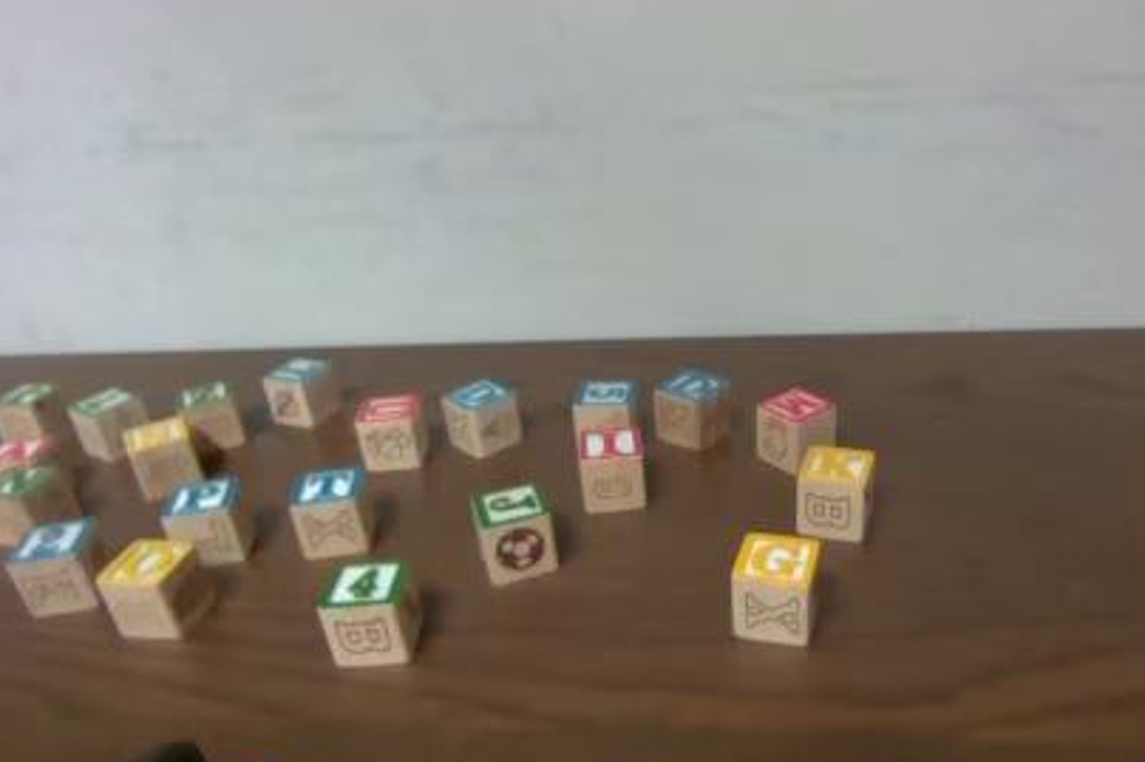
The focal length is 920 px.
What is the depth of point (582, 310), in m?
0.62
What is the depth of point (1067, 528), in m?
0.41
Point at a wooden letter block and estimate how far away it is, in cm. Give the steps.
Pixel: (775, 565)
Endpoints: (770, 640), (778, 535)
Apparent span = sqrt((778 - 770)^2 + (640 - 535)^2) = 105 px
Real span ≈ 4.0 cm
Depth = focal length * real span / apparent span = 920 * 4.0 / 105 = 35.0 cm
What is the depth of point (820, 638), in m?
0.36
